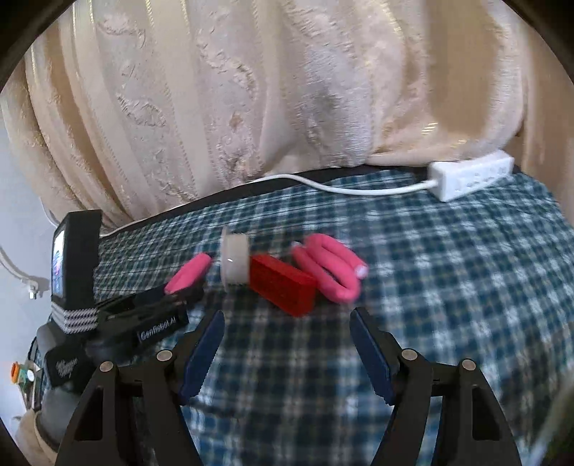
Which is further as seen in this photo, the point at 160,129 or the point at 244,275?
the point at 160,129

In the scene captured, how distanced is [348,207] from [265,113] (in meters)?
0.174

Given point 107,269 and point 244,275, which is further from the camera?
point 107,269

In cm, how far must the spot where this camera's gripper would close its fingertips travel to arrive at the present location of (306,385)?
6.3

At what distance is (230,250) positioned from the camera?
19.2 centimetres

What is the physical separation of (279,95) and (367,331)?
265mm

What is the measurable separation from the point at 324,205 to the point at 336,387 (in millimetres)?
217

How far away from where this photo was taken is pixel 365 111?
0.213 metres

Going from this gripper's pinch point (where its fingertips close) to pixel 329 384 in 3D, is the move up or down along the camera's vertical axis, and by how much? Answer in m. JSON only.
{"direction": "down", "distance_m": 0.058}

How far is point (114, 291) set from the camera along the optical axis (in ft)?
0.974

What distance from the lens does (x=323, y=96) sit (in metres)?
0.201

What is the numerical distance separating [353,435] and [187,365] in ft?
0.389

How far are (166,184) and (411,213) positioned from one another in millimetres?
434

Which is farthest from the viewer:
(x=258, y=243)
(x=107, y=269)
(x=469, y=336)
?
(x=107, y=269)

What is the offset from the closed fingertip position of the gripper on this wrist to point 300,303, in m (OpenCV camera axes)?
(0.008, 0.004, 0.041)

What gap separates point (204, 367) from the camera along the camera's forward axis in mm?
81

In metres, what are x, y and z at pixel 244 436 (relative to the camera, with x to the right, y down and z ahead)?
(-0.033, 0.136, 0.120)

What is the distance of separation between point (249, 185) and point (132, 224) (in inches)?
14.06

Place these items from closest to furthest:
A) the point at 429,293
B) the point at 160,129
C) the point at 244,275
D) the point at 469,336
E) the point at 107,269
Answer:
the point at 469,336, the point at 429,293, the point at 244,275, the point at 160,129, the point at 107,269

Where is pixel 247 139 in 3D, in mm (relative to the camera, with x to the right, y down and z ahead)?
(-63, -176, 307)

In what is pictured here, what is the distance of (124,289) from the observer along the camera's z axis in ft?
0.953

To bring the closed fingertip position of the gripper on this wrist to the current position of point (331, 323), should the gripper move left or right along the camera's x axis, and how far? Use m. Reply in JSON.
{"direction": "right", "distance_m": 0.034}

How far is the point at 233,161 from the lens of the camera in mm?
344

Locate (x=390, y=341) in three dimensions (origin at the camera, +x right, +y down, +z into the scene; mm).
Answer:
(43, 37, 80)

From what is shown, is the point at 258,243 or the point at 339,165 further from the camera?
the point at 339,165

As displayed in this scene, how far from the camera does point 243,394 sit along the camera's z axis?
0.479 ft

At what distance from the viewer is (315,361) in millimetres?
153
